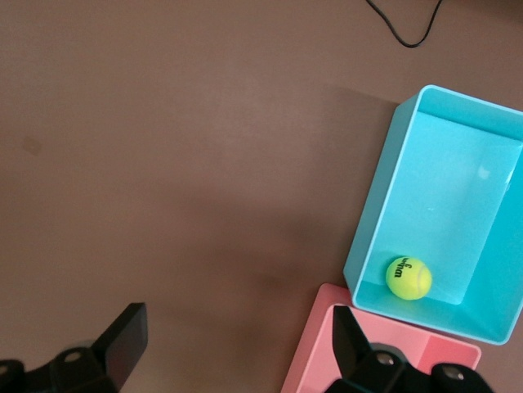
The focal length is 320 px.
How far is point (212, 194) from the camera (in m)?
0.53
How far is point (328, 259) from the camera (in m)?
0.54
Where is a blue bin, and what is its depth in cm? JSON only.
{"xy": [372, 213], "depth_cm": 47.9}
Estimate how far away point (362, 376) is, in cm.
9.7
